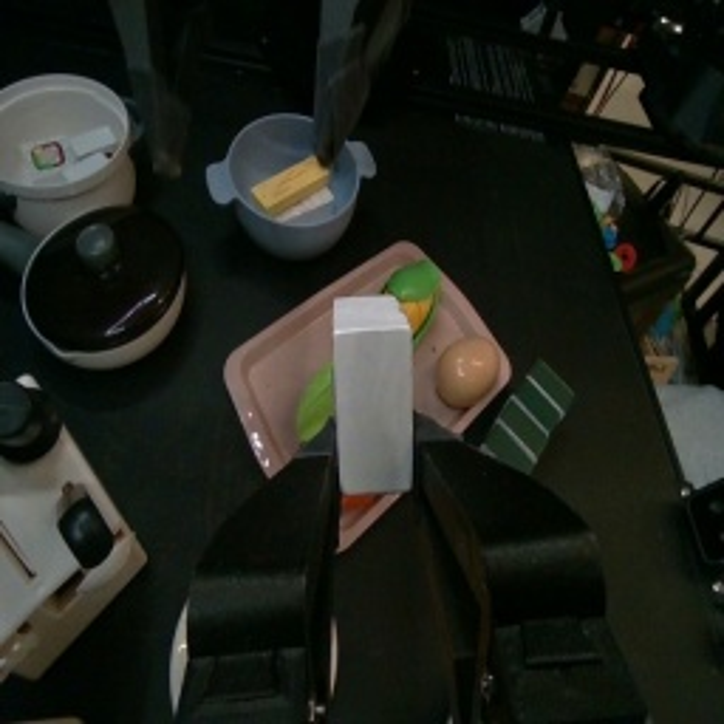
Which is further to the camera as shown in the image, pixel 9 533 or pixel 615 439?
pixel 615 439

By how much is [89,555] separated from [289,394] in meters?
0.217

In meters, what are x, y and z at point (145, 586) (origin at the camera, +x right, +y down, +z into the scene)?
(-0.148, 0.113, 0.299)

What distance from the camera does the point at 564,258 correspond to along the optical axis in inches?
19.87

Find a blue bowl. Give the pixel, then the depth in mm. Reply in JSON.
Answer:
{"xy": [295, 185], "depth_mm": 438}

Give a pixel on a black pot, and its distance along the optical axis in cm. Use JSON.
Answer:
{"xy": [100, 284], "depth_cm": 33.9}

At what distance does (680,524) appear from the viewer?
387 mm

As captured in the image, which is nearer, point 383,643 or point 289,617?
point 289,617

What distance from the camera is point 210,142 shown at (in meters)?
0.492

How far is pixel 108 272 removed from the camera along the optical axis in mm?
338

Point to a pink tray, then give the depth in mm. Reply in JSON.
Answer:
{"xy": [453, 320], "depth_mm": 429}

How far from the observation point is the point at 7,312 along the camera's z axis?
1.208 feet

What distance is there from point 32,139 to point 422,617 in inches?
18.48

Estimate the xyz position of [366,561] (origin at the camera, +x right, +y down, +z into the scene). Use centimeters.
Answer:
(0.2, 10.9, 33.0)

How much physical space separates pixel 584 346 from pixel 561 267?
3.18 inches

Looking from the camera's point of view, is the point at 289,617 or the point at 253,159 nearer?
the point at 289,617

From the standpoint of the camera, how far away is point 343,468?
11.6cm

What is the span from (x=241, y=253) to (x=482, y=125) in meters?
0.356

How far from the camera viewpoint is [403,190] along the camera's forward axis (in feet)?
1.668

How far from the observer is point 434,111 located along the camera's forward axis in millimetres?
589
